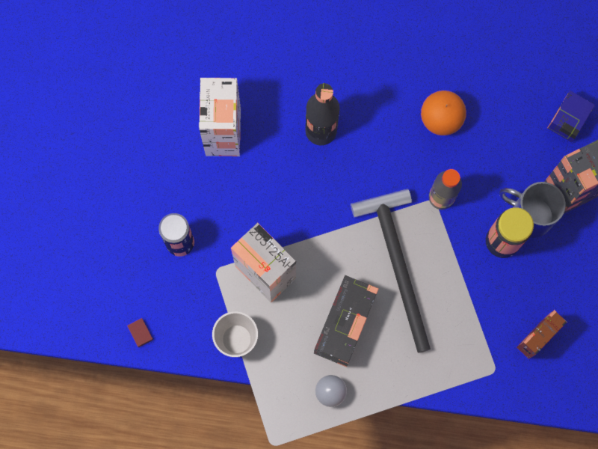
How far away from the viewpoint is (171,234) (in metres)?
2.205

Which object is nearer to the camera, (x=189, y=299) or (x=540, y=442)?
(x=189, y=299)

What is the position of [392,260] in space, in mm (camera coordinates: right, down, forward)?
(171, 65, 2313)

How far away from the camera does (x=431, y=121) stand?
2.328m

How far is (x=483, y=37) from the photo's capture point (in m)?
2.430

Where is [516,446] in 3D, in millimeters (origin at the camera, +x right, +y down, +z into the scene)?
(492, 502, 2853)

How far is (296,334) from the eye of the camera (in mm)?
2302

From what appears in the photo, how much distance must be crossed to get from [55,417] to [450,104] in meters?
1.190

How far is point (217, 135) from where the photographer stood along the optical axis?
2.239 meters

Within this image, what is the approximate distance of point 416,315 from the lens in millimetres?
2286

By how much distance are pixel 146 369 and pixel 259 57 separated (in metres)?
0.629

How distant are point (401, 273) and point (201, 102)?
47.8cm

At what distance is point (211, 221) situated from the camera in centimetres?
234.8

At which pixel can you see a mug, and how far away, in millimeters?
(539, 205), 2355 millimeters

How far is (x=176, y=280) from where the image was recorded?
2.323 m

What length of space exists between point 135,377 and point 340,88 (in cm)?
89.5

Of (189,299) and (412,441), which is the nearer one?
(189,299)

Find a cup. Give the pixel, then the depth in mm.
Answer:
(235, 334), 2297 mm
